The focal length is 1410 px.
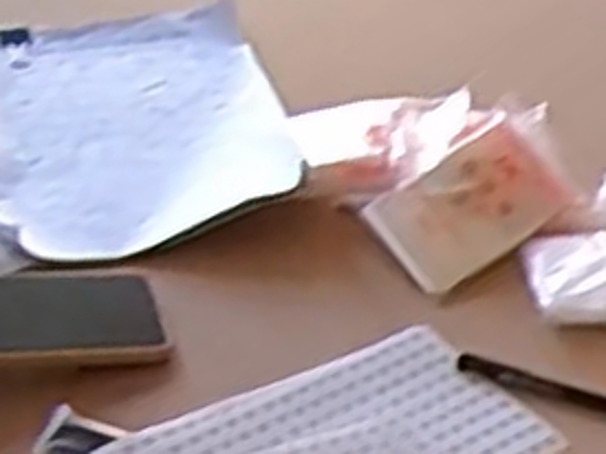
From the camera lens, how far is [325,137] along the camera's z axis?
3.041 feet

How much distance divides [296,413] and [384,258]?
0.154 meters

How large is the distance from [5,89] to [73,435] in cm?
37.1

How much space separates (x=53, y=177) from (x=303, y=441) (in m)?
0.304

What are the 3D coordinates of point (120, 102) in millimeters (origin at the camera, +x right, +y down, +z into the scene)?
(-132, -90, 1019)

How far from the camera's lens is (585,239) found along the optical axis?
0.875m

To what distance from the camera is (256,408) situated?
2.518ft

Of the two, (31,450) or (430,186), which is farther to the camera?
(430,186)

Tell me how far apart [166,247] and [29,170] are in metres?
0.127

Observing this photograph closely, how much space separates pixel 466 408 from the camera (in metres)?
0.776

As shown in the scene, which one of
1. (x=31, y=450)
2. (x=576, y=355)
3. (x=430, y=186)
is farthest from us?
(x=430, y=186)

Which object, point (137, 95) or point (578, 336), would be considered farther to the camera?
point (137, 95)

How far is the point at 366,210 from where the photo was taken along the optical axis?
89.3cm

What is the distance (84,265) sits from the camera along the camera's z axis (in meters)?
0.864

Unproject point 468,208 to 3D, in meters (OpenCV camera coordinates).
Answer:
(0.104, -0.012, 0.889)

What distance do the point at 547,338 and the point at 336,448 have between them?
15.5cm

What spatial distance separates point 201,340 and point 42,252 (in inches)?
4.65

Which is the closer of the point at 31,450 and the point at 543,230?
the point at 31,450

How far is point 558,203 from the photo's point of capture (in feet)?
2.936

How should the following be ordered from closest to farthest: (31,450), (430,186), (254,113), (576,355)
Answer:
1. (31,450)
2. (576,355)
3. (430,186)
4. (254,113)

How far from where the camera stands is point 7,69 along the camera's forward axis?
105.8cm

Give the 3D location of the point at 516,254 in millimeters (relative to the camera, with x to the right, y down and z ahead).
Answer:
(133, 17, 877)

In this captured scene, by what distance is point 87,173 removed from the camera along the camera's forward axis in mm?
965
